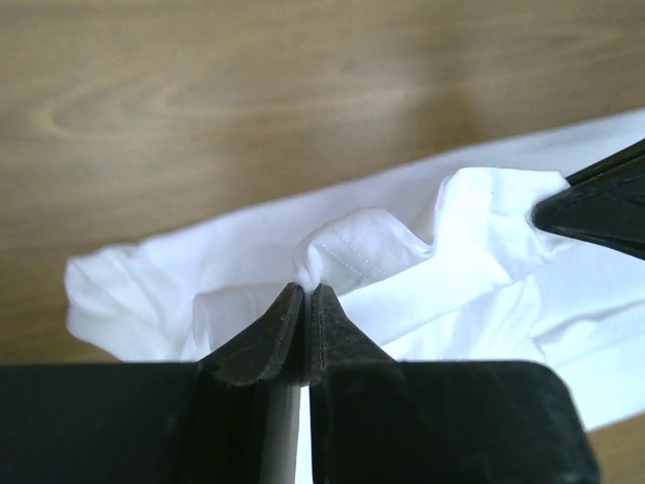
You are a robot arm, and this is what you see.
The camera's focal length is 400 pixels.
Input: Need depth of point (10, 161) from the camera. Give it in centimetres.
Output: 19.3 centimetres.
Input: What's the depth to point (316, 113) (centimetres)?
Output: Roughly 21.7 centimetres.
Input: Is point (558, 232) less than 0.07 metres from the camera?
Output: no
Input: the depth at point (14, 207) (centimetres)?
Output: The depth is 19.9 centimetres.
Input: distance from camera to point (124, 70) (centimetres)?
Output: 19.3 centimetres or so.
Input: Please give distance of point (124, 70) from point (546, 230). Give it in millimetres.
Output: Roughly 212 millimetres in a straight line.
